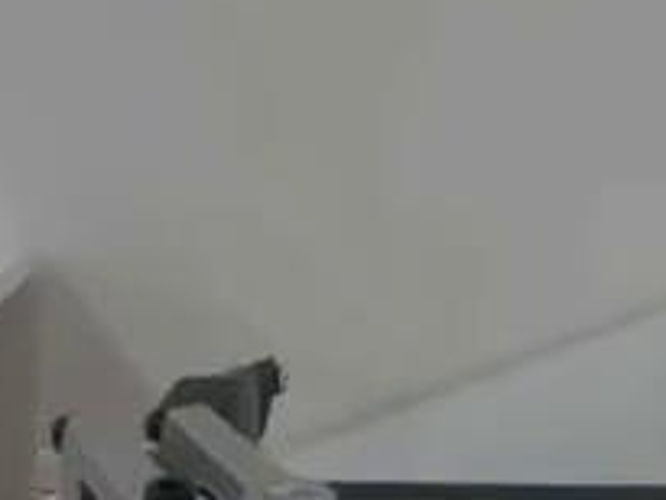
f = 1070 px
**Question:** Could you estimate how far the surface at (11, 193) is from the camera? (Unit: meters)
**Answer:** 0.747 meters.

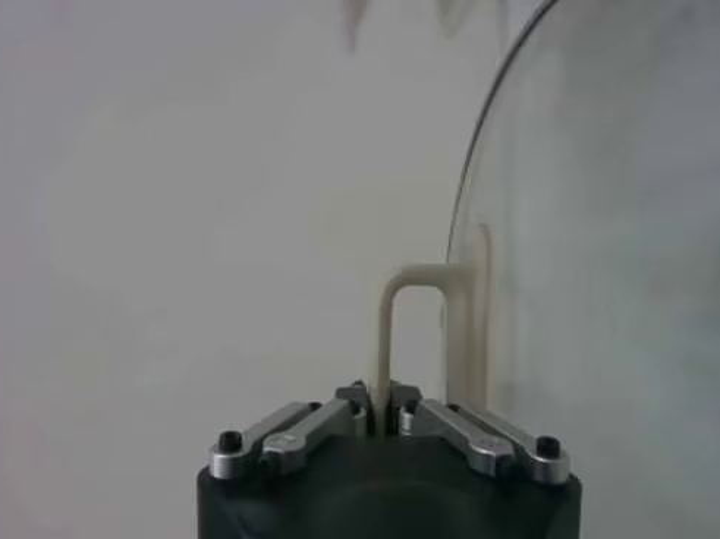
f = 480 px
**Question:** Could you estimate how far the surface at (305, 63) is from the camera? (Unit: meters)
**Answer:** 0.544 meters.

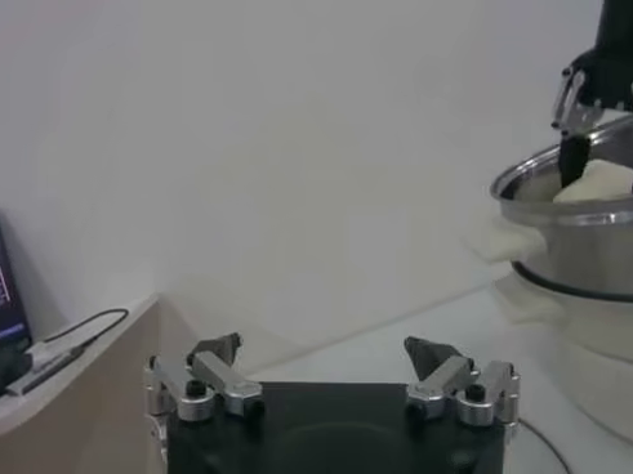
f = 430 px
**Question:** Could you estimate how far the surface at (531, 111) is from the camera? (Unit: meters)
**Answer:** 0.634 meters.

